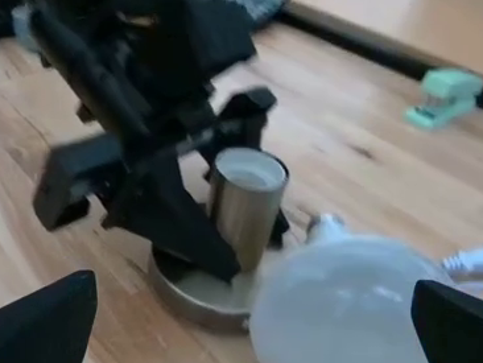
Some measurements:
Input: Is the bulb on the left or right of the gripper as seen in the photo?
A: left
B: right
Output: B: right
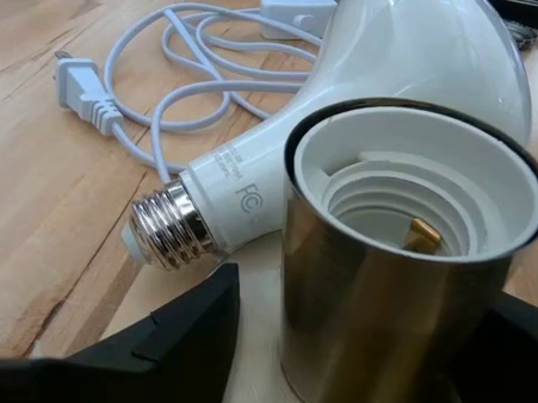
Input: Is the bulb at column 414, row 49 on the left or right of the gripper as seen in the photo?
A: left
B: right
Output: B: right
